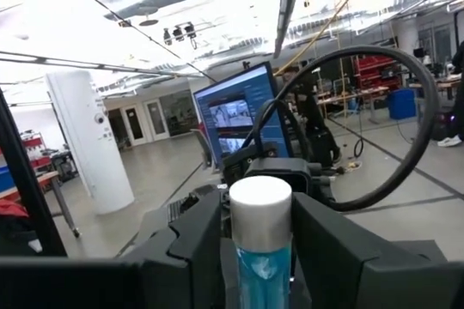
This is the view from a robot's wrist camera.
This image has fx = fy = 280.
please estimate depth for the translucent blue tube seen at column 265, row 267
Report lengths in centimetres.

10.4 centimetres

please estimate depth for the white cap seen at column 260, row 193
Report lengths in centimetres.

10.1 centimetres

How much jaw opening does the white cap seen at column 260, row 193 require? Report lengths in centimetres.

2.1 centimetres

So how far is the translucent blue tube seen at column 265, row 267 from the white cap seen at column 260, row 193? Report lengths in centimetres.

2.8 centimetres

